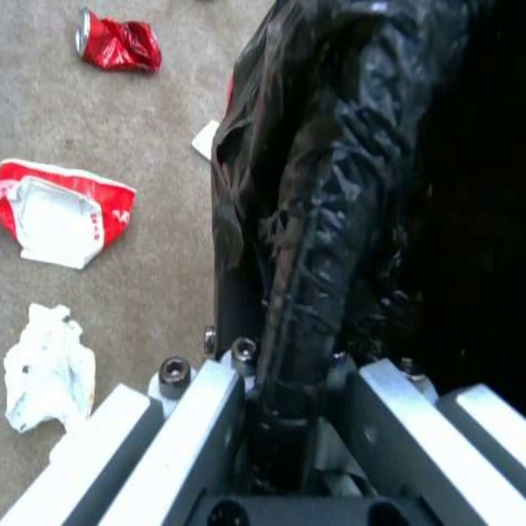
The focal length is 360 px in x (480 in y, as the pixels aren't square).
please estimate depth for the red-and-white wrapper at [60, 215]
[cm]
41 centimetres
What depth does the camera see the tissue at [48, 368] at (cm)?
37 centimetres
How much is the distance from the red-and-white wrapper at [60, 215] to the tissue at [48, 368] (cm)?
13 centimetres
Is the width of the tissue at [48, 368] above 3.9 centimetres?
yes
